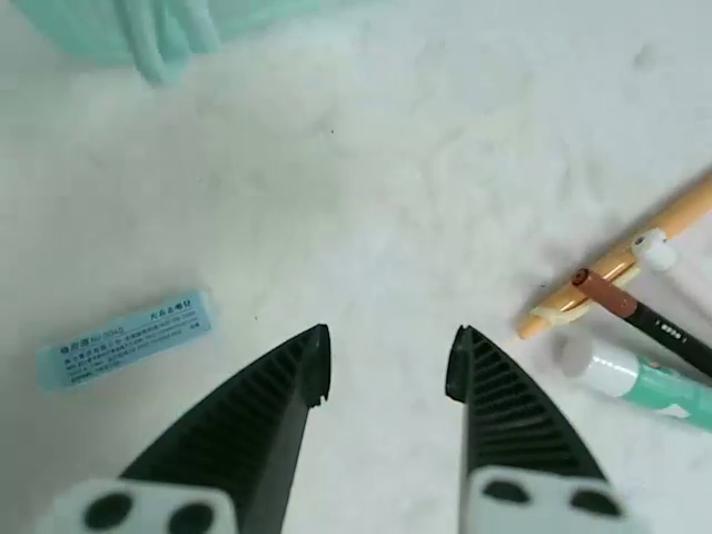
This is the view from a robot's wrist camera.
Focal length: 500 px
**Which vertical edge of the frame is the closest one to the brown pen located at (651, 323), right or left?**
right

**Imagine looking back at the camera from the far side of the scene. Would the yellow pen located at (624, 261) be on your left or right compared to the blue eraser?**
left

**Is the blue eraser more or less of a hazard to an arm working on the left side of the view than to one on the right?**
more

